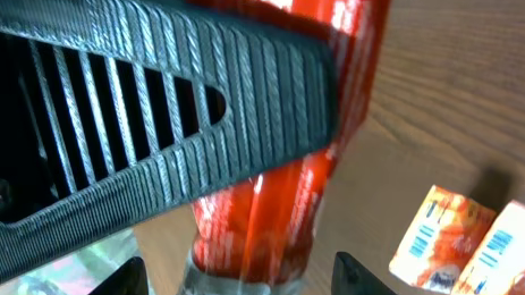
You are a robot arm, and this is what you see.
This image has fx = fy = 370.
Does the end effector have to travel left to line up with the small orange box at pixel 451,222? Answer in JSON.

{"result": false}

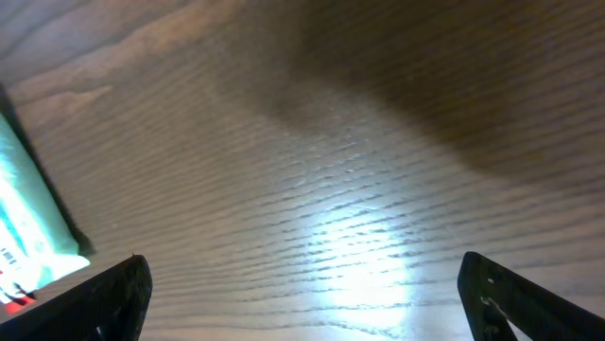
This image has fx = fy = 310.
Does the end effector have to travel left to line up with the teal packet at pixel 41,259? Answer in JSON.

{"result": true}

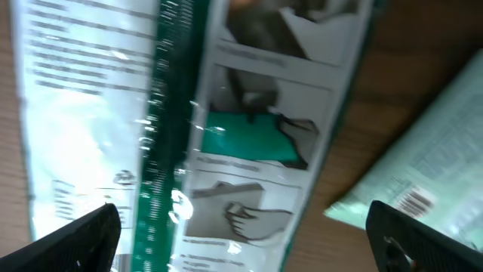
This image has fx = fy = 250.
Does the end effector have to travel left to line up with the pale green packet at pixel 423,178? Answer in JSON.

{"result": false}

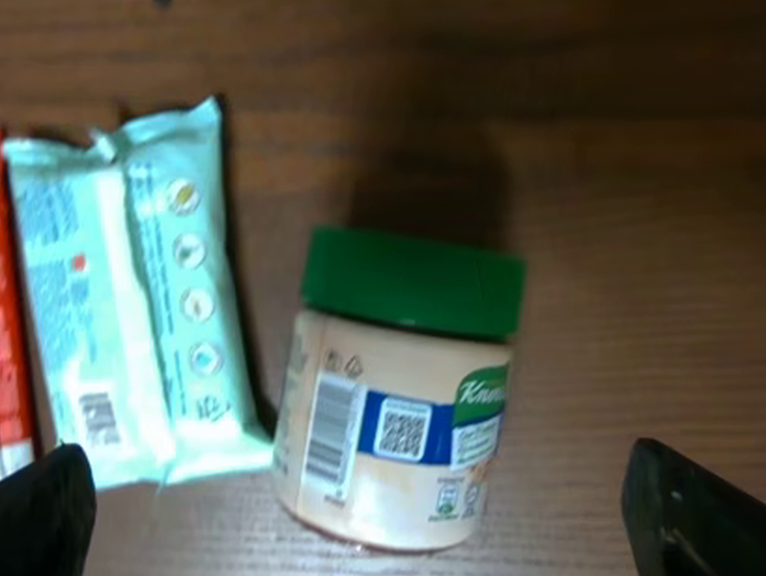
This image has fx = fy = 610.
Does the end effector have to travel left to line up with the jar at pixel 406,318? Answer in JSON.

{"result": false}

